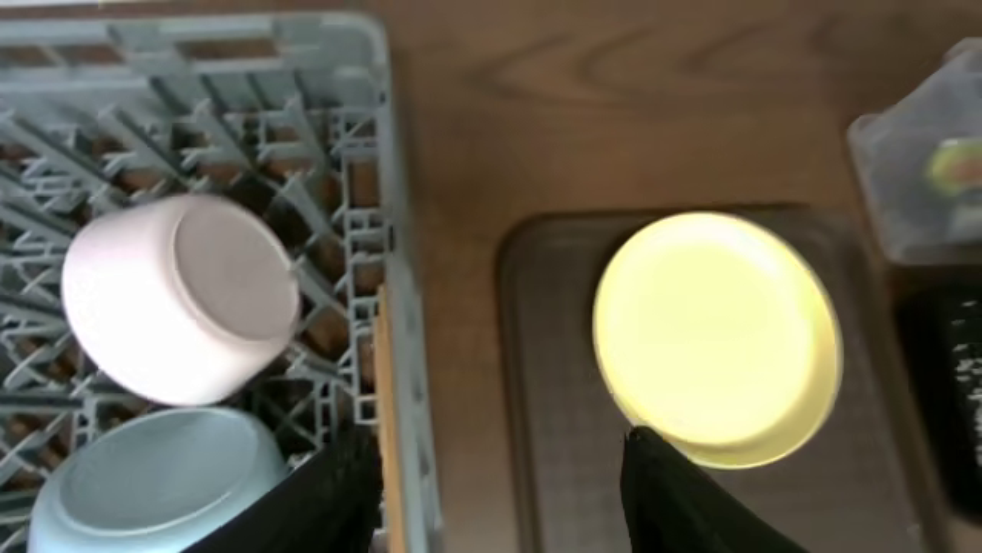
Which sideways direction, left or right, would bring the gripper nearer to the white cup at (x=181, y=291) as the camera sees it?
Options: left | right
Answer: left
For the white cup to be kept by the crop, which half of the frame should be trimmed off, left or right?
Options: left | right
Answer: right
